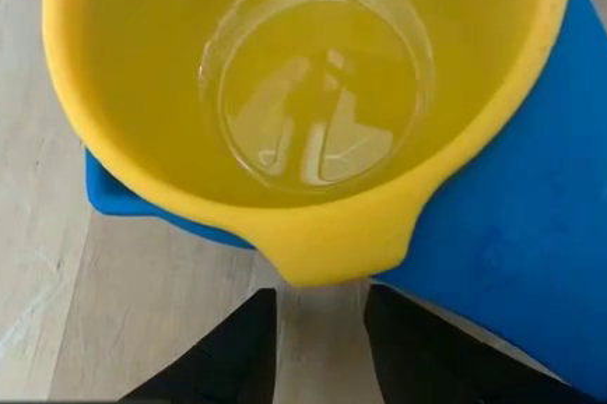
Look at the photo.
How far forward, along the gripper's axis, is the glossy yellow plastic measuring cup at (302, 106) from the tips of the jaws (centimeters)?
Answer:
0.8
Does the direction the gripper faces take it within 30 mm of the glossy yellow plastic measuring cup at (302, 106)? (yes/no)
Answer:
no
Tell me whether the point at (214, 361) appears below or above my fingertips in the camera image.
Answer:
below
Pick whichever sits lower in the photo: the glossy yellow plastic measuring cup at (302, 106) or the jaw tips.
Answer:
the jaw tips
